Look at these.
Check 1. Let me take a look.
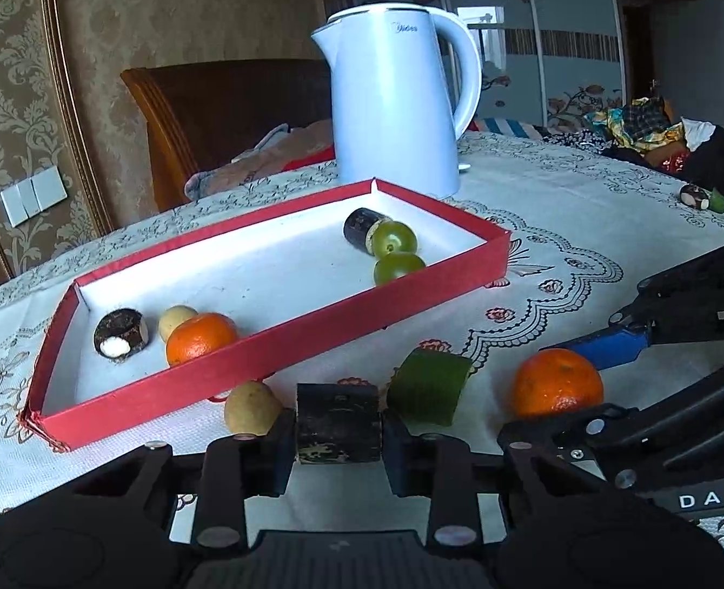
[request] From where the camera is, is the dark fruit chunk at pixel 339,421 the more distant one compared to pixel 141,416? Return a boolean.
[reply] False
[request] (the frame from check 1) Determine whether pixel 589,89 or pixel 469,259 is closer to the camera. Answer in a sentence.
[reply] Checking pixel 589,89 against pixel 469,259, the one with less depth is pixel 469,259.
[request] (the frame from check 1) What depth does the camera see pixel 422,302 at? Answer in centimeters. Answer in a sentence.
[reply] Along the camera's viewing axis, pixel 422,302 is 25.1 cm out.
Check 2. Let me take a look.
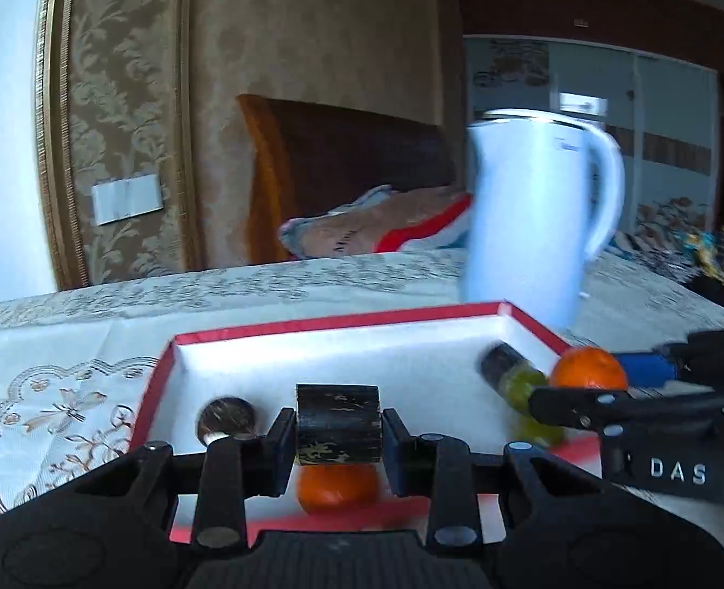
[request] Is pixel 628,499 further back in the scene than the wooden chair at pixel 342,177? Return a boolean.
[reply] False
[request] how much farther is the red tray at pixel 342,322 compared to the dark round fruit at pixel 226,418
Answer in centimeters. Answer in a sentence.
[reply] Subtracting the depth of the dark round fruit at pixel 226,418 from that of the red tray at pixel 342,322 gives 11.6 cm.
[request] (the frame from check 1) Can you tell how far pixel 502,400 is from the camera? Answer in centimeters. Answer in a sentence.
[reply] The scene depth at pixel 502,400 is 18.4 cm.
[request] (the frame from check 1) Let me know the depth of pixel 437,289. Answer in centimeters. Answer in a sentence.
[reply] Measured from the camera, pixel 437,289 is 25.1 cm away.
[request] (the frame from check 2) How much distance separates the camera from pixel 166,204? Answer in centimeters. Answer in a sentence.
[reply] The picture puts pixel 166,204 at a depth of 91.1 cm.
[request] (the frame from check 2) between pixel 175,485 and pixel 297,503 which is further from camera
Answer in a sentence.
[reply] Of pixel 175,485 and pixel 297,503, the one sitting further away is pixel 297,503.
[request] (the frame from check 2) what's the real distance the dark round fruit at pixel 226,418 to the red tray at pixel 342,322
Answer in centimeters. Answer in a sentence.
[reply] Taking depth into account, the dark round fruit at pixel 226,418 and the red tray at pixel 342,322 are 14.4 cm apart.
